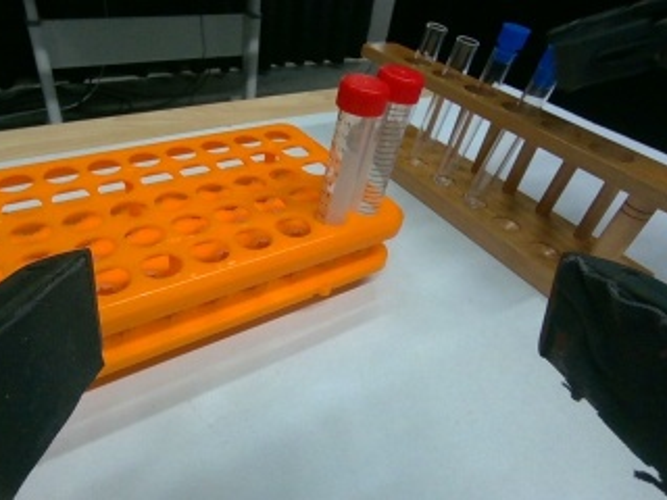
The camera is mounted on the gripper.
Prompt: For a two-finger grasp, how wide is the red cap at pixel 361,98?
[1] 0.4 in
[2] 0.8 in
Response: 2

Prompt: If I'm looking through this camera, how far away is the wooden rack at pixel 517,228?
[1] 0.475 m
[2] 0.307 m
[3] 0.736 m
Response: 2

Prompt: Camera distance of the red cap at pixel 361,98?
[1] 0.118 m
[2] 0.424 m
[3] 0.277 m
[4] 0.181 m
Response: 4

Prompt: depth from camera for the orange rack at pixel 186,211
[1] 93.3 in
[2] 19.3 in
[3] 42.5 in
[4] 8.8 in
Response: 4

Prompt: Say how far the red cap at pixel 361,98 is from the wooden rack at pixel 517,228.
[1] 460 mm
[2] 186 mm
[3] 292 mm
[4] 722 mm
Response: 2

